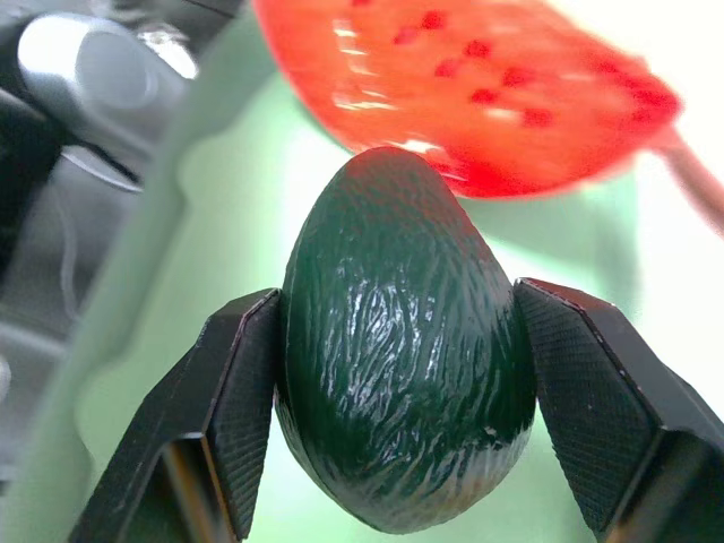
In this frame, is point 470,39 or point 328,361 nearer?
point 328,361

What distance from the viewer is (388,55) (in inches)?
6.30

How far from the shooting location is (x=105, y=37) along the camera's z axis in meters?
0.321

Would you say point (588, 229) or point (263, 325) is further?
point (588, 229)

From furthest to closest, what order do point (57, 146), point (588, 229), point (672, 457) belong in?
1. point (57, 146)
2. point (588, 229)
3. point (672, 457)

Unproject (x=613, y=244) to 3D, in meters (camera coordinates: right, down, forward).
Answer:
(0.111, -0.011, 0.191)

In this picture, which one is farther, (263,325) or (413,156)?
(413,156)

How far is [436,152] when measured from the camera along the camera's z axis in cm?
16.1

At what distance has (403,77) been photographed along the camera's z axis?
160 millimetres

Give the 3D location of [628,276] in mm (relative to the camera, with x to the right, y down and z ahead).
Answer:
(116, 2, 188)

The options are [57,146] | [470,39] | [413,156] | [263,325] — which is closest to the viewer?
[263,325]

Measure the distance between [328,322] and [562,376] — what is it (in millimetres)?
41

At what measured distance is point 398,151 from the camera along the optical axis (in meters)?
0.111

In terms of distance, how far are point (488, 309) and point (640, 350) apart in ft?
0.079

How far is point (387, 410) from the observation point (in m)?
0.069

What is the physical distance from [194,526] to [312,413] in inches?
0.91

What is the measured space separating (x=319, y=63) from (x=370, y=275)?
4.75 inches

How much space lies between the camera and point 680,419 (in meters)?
0.056

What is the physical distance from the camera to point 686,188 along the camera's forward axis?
7.65 inches

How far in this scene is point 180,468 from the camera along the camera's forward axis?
0.190ft

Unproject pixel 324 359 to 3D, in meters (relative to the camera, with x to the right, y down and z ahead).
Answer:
(-0.005, 0.014, 0.073)

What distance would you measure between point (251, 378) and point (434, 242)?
0.130 ft
